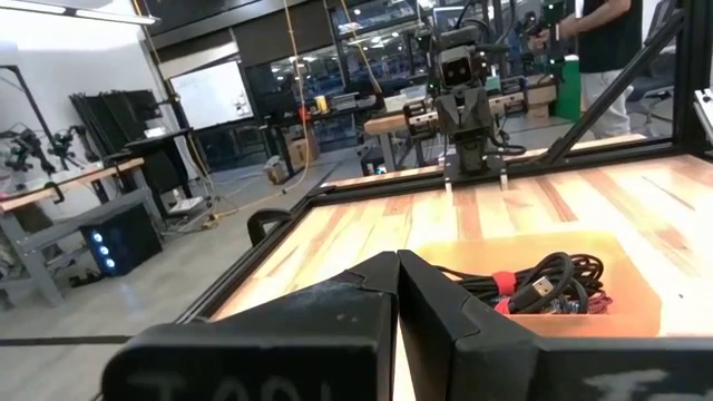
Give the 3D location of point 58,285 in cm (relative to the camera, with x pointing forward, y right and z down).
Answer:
(319.3, -269.9, 72.9)

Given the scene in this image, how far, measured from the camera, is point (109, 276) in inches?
126.14

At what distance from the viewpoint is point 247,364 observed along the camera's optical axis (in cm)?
3.5

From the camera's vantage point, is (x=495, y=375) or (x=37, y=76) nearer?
(x=495, y=375)

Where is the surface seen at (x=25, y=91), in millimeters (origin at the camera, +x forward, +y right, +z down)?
(3452, -3236, -1085)

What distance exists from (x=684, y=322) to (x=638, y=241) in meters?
0.146

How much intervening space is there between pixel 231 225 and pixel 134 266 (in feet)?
3.061

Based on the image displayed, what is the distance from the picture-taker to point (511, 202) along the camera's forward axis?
0.611 meters

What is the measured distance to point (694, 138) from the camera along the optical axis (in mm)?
611

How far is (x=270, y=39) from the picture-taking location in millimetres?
4529

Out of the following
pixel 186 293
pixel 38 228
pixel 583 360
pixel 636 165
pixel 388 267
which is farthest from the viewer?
pixel 38 228

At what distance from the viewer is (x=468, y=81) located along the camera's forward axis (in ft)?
1.841

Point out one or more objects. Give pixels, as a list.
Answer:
- red tie (505, 283)

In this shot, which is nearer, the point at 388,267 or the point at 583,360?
the point at 583,360

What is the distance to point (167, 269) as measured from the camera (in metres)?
3.051

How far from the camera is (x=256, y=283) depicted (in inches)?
21.68

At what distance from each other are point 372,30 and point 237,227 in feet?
9.253

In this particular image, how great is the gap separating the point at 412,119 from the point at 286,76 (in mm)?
4367
